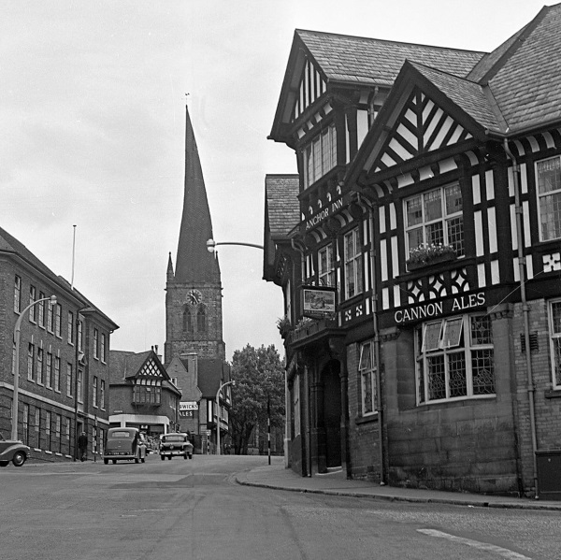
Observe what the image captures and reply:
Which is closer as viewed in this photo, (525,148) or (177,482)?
(525,148)

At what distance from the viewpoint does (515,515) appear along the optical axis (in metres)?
17.1

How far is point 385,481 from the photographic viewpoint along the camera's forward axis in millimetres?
26000

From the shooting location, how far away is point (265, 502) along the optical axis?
63.5 feet

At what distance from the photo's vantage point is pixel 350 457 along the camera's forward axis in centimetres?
2878

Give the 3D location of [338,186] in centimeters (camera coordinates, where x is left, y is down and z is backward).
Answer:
(-163, -266, -3000)

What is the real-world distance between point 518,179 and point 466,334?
3.68 metres

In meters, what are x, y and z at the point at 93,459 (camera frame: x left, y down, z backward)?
(12.31, 11.85, -69.69)

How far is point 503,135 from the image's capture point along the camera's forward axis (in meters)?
23.4

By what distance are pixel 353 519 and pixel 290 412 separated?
25201mm

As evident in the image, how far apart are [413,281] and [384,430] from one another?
12.5 ft

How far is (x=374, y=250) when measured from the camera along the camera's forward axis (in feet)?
89.8

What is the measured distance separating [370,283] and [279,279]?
16.6 meters

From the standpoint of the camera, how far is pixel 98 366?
74.6 metres

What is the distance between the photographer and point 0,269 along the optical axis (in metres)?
54.5

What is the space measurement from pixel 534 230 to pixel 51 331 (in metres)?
44.2

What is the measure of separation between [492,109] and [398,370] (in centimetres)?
669

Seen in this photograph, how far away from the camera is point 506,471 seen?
22625 mm

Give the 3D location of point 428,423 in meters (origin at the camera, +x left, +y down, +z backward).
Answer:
(-3.48, 3.38, -24.81)

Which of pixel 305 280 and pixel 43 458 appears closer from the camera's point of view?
pixel 305 280

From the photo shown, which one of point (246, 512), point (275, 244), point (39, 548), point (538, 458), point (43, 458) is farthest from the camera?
point (43, 458)

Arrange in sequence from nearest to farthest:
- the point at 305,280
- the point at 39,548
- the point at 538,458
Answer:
the point at 39,548, the point at 538,458, the point at 305,280

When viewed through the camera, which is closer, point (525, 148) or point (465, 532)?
point (465, 532)
